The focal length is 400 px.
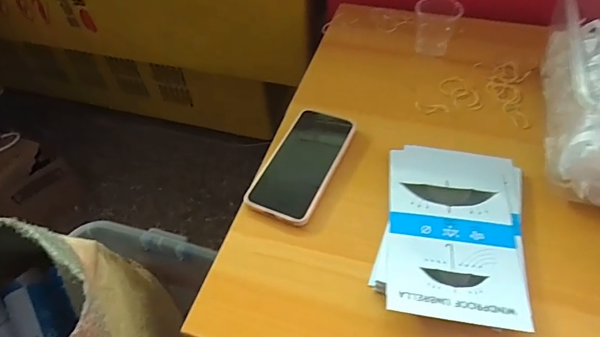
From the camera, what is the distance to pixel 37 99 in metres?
1.62

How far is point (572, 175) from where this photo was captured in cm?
39.4

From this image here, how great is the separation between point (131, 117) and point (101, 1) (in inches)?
22.86

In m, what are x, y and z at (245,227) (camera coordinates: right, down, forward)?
(-0.058, 0.063, 0.433)

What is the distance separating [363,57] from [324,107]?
0.12m

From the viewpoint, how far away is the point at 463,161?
46.5 cm

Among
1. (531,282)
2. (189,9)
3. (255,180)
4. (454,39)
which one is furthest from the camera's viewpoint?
(189,9)

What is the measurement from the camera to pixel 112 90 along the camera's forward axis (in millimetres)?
1394

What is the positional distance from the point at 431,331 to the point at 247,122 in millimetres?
1088

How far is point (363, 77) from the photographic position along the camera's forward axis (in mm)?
572

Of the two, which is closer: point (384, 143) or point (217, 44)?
point (384, 143)

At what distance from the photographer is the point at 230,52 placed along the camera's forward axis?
40.56 inches

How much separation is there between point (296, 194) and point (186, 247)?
1.316 ft

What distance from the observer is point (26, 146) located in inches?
44.40

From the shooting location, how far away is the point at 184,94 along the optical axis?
1269 mm

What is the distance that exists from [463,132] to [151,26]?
2.487ft

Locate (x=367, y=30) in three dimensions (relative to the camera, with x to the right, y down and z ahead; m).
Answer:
(0.108, -0.222, 0.652)

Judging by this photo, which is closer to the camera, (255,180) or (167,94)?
(255,180)

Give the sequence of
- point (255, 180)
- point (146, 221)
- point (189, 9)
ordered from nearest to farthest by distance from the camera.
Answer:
point (255, 180), point (189, 9), point (146, 221)

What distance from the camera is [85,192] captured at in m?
1.18

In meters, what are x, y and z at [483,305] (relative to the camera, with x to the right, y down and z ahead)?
(0.159, 0.119, 0.352)

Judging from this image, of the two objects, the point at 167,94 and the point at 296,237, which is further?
the point at 167,94

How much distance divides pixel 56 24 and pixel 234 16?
50.8 cm
